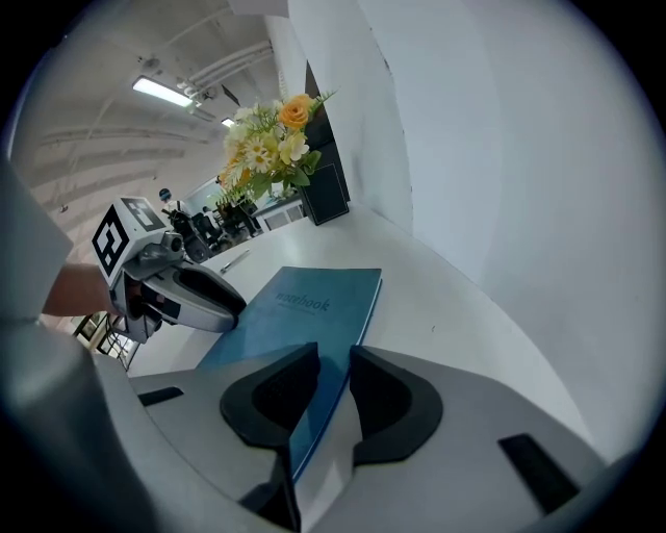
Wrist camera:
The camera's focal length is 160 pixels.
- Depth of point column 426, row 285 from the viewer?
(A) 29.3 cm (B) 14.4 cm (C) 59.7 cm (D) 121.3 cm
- B
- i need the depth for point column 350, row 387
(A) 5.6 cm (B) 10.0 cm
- B
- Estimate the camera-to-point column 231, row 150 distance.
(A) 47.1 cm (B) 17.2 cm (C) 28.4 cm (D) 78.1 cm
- B
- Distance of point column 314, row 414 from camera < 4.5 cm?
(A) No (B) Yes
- A
